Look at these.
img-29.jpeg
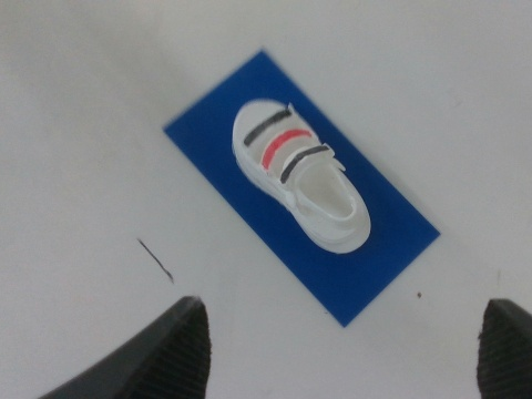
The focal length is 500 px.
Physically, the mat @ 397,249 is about 7.7 inches in length.
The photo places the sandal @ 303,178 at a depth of 13.1 inches.
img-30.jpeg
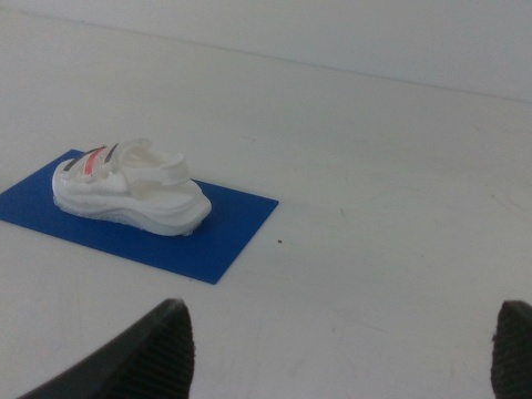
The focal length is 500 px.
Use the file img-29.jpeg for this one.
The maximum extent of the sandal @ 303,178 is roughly 5.1 inches.
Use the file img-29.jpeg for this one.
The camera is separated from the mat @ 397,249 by 14.6 inches.
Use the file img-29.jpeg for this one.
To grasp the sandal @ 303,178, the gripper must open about 2.0 inches.
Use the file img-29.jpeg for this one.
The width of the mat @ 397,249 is 3.9 inches.
